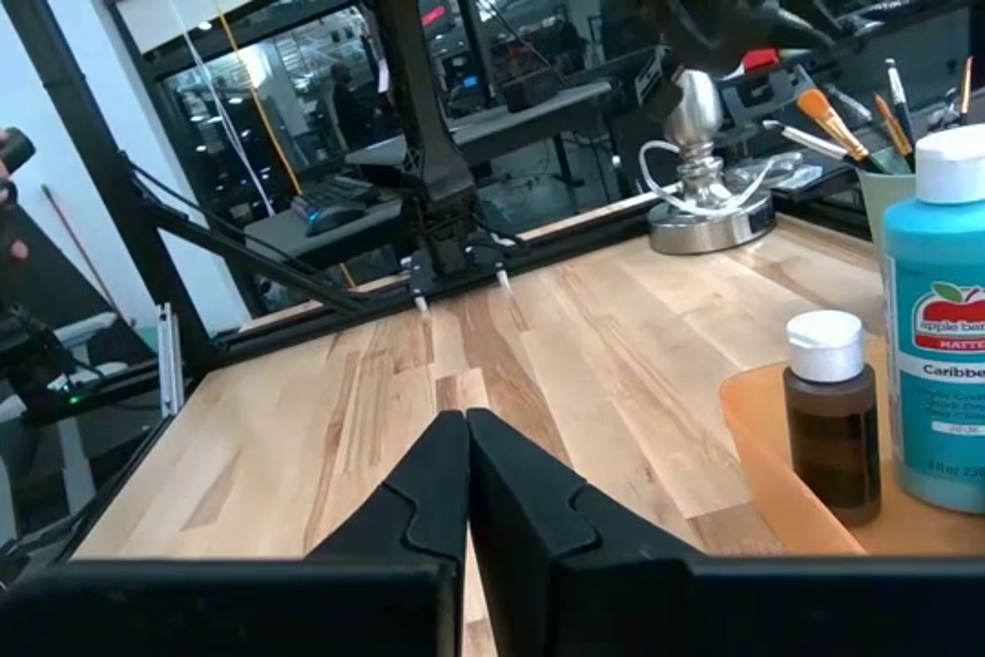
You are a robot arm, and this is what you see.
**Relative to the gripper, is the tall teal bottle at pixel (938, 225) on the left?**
No.

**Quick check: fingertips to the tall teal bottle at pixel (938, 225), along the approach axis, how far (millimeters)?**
Around 122mm forward.

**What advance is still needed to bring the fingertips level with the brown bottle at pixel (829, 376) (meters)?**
Around 0.128m to go.

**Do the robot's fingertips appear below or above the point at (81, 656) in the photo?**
In the photo, the robot's fingertips are above the point at (81, 656).

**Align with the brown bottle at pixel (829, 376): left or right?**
Right, judging by the image.

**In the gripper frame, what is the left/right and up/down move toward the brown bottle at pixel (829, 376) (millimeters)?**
It's 162mm right and 50mm down in the gripper's frame.

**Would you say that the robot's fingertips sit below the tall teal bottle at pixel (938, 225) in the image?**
Yes.

